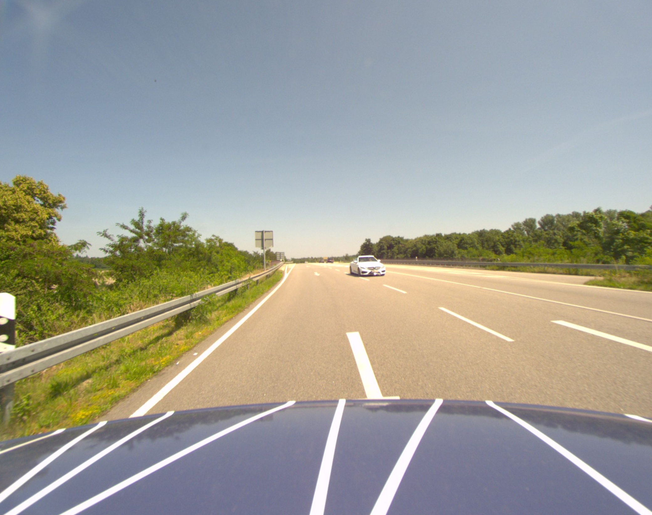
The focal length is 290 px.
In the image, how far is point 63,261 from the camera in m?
7.94

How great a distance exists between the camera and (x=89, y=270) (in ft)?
28.6

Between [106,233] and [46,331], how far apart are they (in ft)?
42.8

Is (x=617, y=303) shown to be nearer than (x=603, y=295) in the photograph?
Yes

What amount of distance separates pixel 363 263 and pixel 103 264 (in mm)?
16387

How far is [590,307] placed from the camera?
7.21m

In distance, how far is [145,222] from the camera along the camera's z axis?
19984 millimetres

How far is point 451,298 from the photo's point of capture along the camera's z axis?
9.46 metres

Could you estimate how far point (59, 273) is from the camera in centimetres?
782

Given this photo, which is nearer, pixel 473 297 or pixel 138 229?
pixel 473 297

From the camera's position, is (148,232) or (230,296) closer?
(230,296)

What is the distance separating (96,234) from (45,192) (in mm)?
12327

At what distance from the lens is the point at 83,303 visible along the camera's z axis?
311 inches

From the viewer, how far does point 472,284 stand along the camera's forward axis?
13.1 metres

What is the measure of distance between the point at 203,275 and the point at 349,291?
11.6 metres

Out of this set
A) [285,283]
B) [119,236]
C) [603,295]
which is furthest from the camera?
[119,236]

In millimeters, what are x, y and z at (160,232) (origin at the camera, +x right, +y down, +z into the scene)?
(-12725, -1900, 23042)

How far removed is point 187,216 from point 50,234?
39.1 feet

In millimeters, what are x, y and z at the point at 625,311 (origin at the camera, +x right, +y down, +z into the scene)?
(7407, 1326, 6637)

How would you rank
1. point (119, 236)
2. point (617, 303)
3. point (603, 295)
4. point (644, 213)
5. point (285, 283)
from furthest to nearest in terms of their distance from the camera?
1. point (644, 213)
2. point (119, 236)
3. point (285, 283)
4. point (603, 295)
5. point (617, 303)

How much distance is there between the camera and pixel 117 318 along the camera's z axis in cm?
882

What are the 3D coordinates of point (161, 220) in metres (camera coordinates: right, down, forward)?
(-11.51, -2.62, 20.94)

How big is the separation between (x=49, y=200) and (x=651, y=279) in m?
38.0
